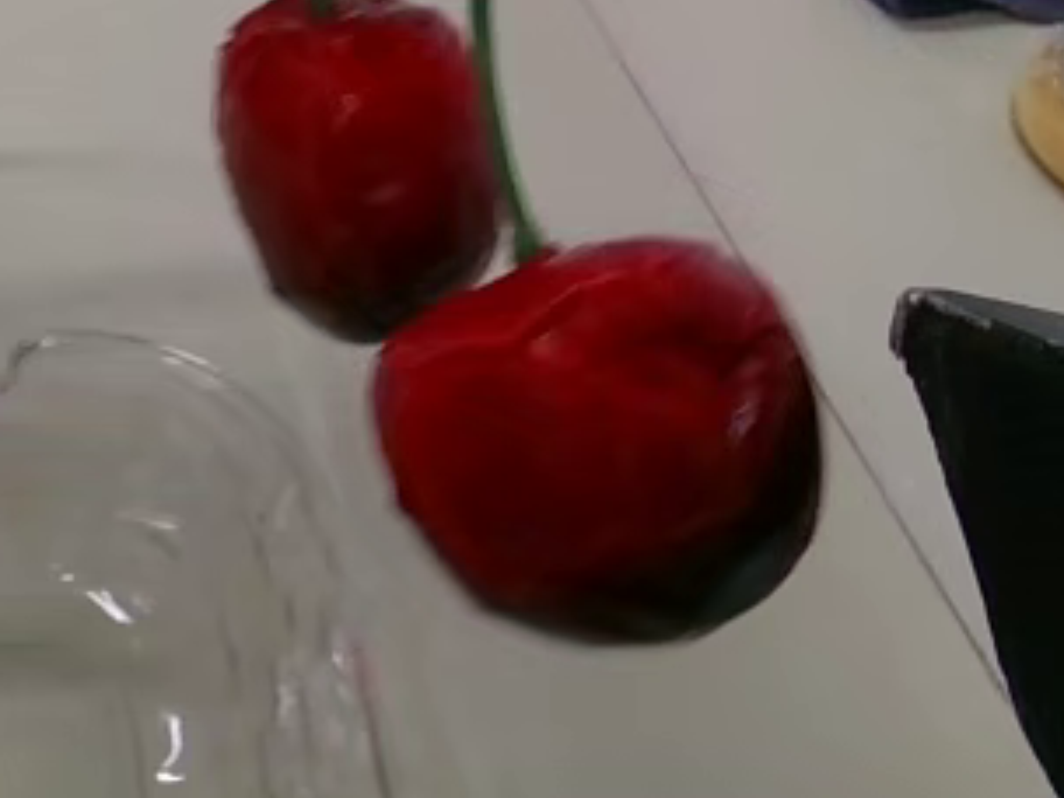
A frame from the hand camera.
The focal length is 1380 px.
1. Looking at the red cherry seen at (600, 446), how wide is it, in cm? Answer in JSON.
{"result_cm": 2.6}
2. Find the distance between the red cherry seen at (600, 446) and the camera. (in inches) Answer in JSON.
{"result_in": 3.2}
